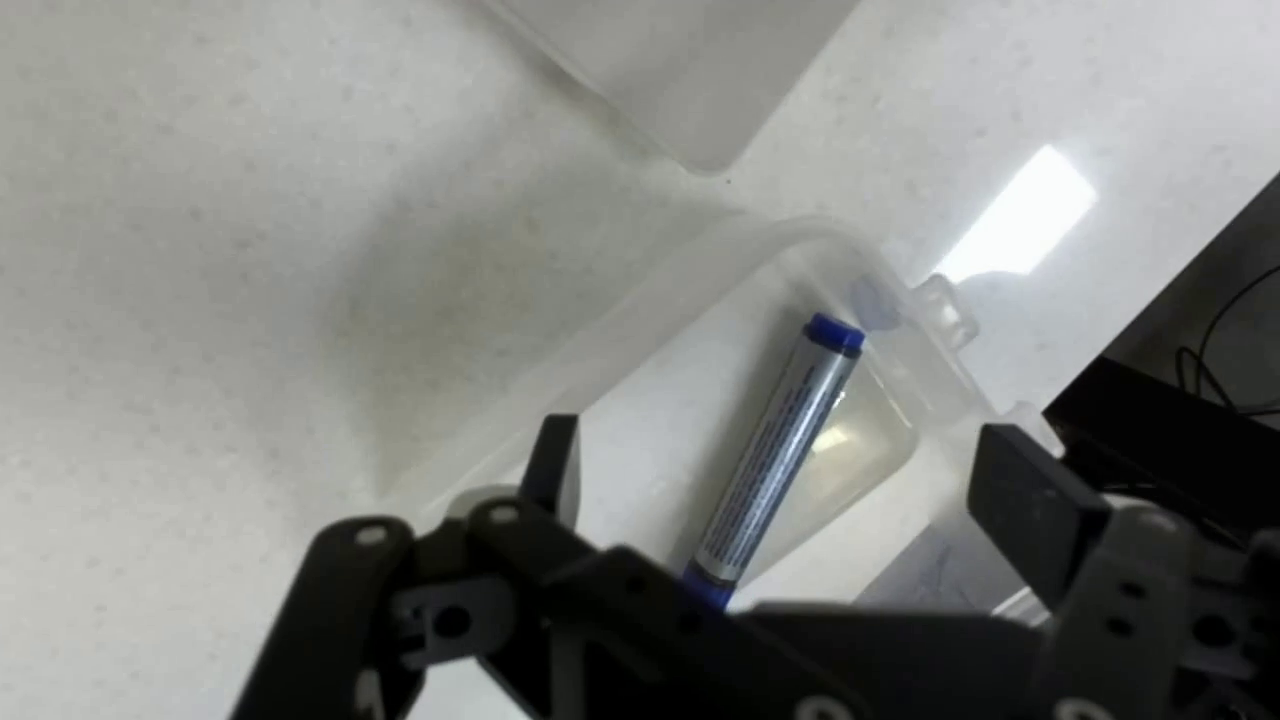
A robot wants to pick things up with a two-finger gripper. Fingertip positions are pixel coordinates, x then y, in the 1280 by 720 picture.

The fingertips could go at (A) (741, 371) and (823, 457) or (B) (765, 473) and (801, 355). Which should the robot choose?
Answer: A

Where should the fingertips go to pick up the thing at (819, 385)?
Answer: [[715, 427], [822, 466]]

